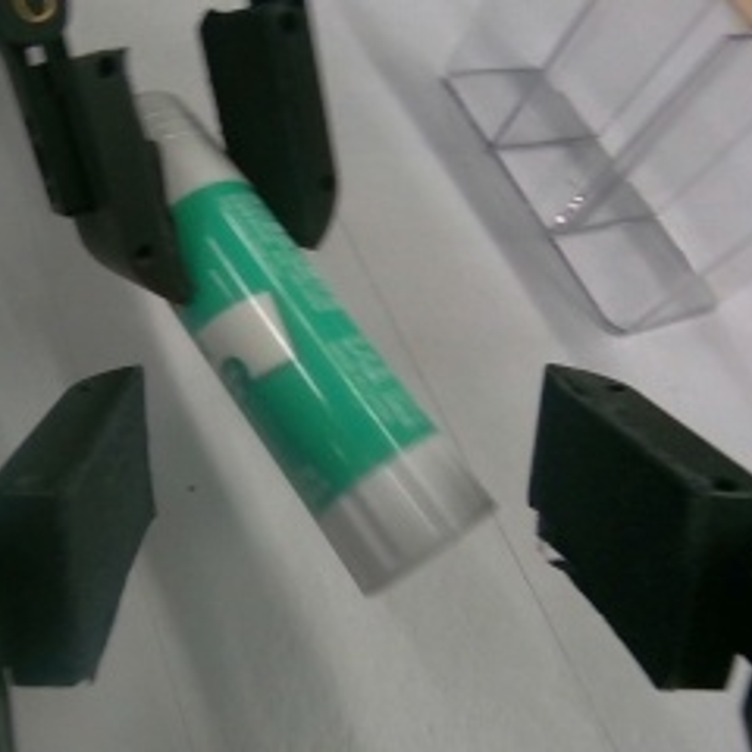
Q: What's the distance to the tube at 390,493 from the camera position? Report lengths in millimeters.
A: 98 millimeters
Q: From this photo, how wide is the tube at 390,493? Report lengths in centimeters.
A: 2.3 centimeters
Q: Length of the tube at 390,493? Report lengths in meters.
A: 0.073 meters
